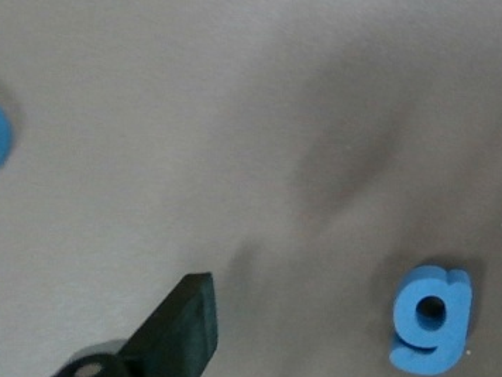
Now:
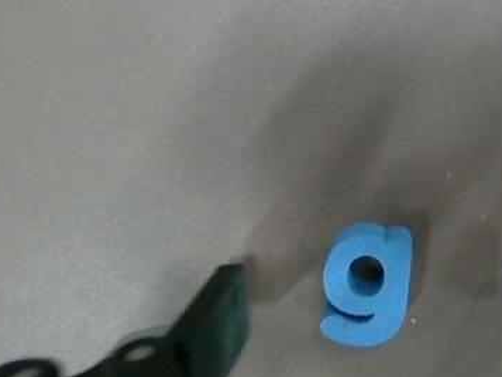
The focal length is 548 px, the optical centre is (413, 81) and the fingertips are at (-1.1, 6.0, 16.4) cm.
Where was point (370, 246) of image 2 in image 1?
[434, 288]
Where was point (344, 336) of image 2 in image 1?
[410, 366]
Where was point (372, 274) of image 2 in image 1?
[436, 312]
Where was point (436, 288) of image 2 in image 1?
[489, 324]
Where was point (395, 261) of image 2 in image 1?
[456, 301]
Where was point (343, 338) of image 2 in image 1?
[409, 367]
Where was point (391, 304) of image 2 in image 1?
[452, 337]
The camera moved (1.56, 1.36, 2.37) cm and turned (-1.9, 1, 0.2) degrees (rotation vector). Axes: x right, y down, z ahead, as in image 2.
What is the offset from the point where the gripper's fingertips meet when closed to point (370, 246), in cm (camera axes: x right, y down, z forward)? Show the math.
In image 1: (434, 288)
Lens distortion: small
With the camera's turn undone = (434, 288) rotated by (1.9, -1, -0.2) degrees = (425, 267)
Disparity in x = 425 - 370 = 55 px
Pixels from centre = 425 - 413 = 12 px
Depth = (focal length * move right - pixels from centre * move ahead) / disparity = (548 * 1.56 - 12 * 2.37) / 55 = (854.88 - 28.44) / 55 = 826.44 / 55 = 15.0 cm
Right of the camera = (x - centre x) * depth / focal length = (370 - 413) * 15.0 / 548 = -1.2 cm
Down from the camera = (y - centre y) * depth / focal length = (246 - 81) * 15.0 / 548 = 4.5 cm
Offset = (right, down, depth) - fingertips = (-1.2, 4.5, 15.0) - (-1.1, 6.0, 16.4) = (-0.1, -1.5, -1.4) cm
Would closing now pinch that exact spot? maybe
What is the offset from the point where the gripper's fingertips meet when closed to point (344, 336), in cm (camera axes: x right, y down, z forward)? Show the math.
In image 1: (410, 366)
Lens distortion: small
With the camera's turn undone = (410, 366) rotated by (1.9, -1, -0.2) degrees = (402, 343)
Disparity in x = 402 - 344 = 58 px
Pixels from centre = 402 - 413 = -11 px
Depth = (focal length * move right - pixels from centre * move ahead) / disparity = (548 * 1.56 - (-11) * 2.37) / 58 = (854.88 - (-26.07)) / 58 = 880.95 / 58 = 15.2 cm
Right of the camera = (x - centre x) * depth / focal length = (344 - 413) * 15.2 / 548 = -1.9 cm
Down from the camera = (y - centre y) * depth / focal length = (336 - 81) * 15.2 / 548 = 7.1 cm
Offset = (right, down, depth) - fingertips = (-1.9, 7.1, 15.2) - (-1.1, 6.0, 16.4) = (-0.8, 1.1, -1.2) cm
Would closing now pinch that exact spot? maybe
